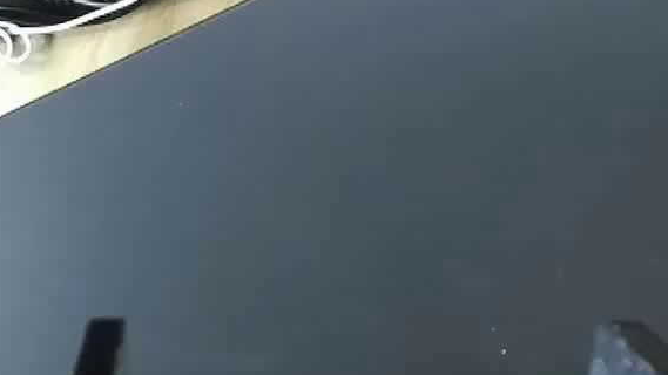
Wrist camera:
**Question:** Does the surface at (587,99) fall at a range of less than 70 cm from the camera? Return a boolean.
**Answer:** True

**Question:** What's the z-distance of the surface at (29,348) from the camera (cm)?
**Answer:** Around 41.5 cm.

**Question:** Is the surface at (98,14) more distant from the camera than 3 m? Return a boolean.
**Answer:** False

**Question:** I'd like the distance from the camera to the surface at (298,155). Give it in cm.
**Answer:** Around 43.3 cm.

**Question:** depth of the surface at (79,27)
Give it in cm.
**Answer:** Around 133.2 cm.

